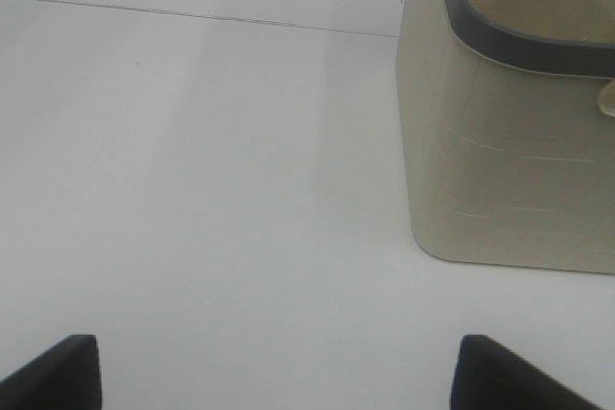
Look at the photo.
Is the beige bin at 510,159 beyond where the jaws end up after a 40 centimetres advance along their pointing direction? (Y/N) N
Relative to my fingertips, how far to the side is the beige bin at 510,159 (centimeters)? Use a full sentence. The off-center distance of the beige bin at 510,159 from the gripper centerline is 15.6 centimetres to the right.
